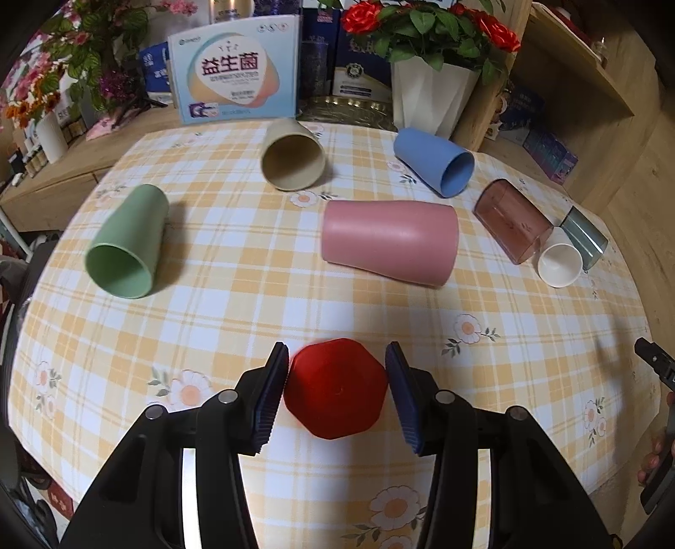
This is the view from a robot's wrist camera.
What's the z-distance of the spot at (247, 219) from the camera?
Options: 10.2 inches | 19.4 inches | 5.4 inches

10.2 inches

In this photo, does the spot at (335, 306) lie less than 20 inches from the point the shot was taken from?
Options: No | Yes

Yes

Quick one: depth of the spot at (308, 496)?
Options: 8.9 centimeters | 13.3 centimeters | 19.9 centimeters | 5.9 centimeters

13.3 centimeters

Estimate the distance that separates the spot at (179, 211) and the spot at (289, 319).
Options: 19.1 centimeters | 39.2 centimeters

19.1 centimeters

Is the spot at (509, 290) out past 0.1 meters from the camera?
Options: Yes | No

Yes

